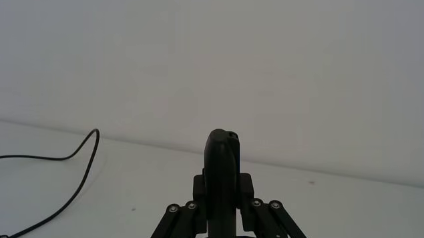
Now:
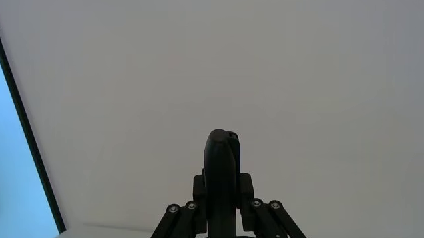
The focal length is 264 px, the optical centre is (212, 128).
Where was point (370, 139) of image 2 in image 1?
[302, 60]
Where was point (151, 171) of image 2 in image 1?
[67, 60]
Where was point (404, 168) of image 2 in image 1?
[323, 93]
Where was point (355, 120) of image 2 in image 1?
[295, 37]
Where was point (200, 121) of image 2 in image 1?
[133, 8]
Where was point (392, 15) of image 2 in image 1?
out of view
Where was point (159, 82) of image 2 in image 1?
out of view
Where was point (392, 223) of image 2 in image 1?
[300, 142]
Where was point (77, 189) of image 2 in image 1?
out of view
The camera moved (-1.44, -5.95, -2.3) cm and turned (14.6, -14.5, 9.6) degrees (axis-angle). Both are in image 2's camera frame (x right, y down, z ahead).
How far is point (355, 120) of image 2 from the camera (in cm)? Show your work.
In image 1: (295, 37)
Lens distortion: small
Without the rotation = (295, 37) rotated by (-14.6, 14.5, -9.6) degrees = (356, 83)
Parallax in y = 83 - 120 = -37 px
Pixels from centre = 83 - 128 = -45 px
Depth = (focal length · move down - pixels from centre · move ahead) / parallax = (264 · (-5.95) - (-45) · (-2.3)) / (-37) = (-1570.8 - 103.5) / (-37) = -1674.3 / (-37) = 45.3 cm
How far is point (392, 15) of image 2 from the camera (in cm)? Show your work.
In image 1: out of view, so can't triangulate
Depth by eye ≈ 38.6 cm
